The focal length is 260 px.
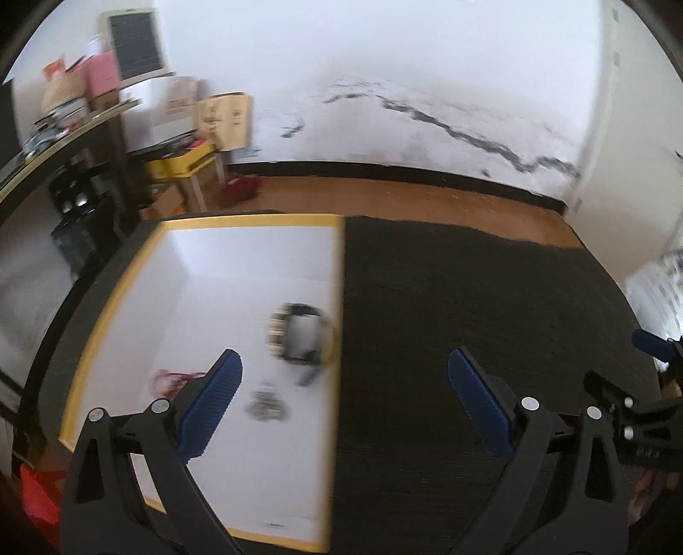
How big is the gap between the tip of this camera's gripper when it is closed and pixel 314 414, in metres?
0.152

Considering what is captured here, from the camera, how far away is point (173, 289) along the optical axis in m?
0.315

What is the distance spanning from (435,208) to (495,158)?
0.582 metres

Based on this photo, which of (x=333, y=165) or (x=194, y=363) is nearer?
(x=194, y=363)

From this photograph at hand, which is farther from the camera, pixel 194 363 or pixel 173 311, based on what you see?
pixel 173 311

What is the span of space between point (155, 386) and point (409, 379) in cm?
30.3

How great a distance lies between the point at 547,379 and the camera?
24.8 centimetres

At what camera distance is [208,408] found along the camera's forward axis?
0.075 meters

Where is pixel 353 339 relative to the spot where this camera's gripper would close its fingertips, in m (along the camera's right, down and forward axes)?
(0.014, 0.040, 0.172)

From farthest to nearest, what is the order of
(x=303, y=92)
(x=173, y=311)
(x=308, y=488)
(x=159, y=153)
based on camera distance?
(x=303, y=92)
(x=159, y=153)
(x=173, y=311)
(x=308, y=488)

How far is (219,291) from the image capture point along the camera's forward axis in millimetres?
346

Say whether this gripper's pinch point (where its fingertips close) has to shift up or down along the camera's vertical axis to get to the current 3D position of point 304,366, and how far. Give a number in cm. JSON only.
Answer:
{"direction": "down", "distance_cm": 6.5}

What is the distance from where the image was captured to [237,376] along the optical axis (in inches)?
4.08

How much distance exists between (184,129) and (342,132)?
91.6 cm

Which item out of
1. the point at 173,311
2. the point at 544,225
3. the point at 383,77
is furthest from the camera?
the point at 544,225

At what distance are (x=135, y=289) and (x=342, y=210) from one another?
3.792ft

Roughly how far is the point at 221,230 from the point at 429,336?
11.49 inches

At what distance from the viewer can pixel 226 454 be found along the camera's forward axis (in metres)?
0.199

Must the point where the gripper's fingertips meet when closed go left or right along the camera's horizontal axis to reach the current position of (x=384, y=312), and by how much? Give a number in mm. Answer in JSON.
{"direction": "right", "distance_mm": 55}

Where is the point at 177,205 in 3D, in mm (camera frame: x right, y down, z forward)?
(-783, -337, 1033)

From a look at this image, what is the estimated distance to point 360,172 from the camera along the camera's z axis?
1527 mm

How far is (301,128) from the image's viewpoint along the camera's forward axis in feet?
4.460

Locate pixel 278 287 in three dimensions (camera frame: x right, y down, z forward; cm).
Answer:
(-8.8, 1.6, 35.3)

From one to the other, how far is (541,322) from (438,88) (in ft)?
4.494

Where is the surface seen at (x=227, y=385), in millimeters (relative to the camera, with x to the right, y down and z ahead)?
(-47, 45, 94)

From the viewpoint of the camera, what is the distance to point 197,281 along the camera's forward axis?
1.173 ft

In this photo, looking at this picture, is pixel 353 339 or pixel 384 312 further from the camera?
pixel 384 312
